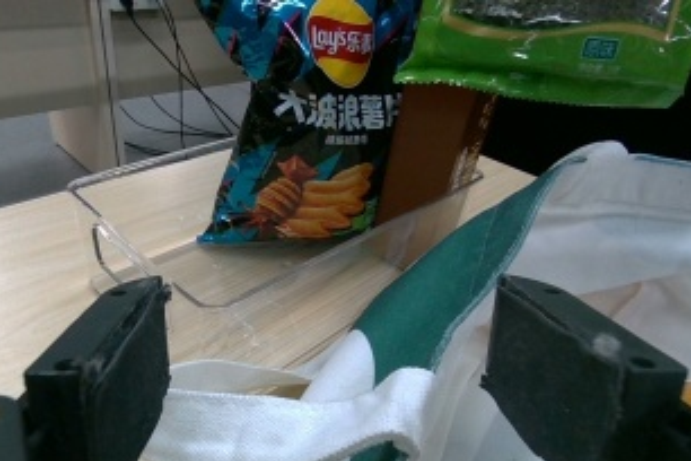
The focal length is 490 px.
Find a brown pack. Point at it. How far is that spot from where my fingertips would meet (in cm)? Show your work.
Where the fingertips would meet: at (332, 304), depth ~ 11.4 cm
Brown pack: at (423, 148), depth ~ 33.5 cm
Ahead = object depth - fingertip depth = 33.5 - 11.4 = 22.1 cm
Right of the fingertips ~ 8.1 cm
Down from the fingertips ~ -9.2 cm
Distance = sqrt(ahead**2 + right**2 + down**2) = sqrt(22.1**2 + 8.1**2 + (-9.2)**2) = 25.3 cm
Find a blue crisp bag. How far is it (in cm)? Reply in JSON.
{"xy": [310, 125], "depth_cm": 32.0}
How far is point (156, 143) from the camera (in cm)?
205.5
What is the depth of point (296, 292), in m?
0.360
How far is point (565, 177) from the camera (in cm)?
20.6
